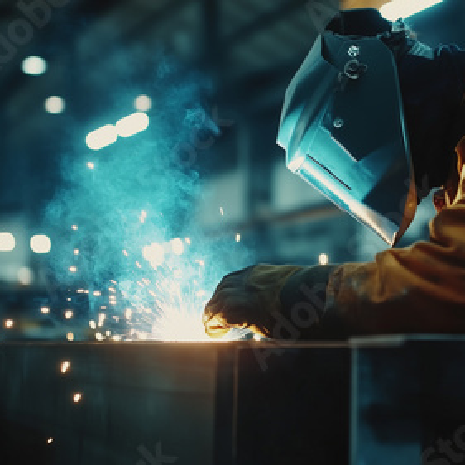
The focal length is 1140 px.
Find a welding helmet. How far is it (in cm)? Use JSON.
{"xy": [359, 121], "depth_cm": 153.0}
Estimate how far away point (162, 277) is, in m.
1.963
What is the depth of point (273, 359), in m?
1.136
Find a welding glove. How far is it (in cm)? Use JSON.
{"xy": [272, 302], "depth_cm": 133.4}
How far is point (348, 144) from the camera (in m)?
1.550
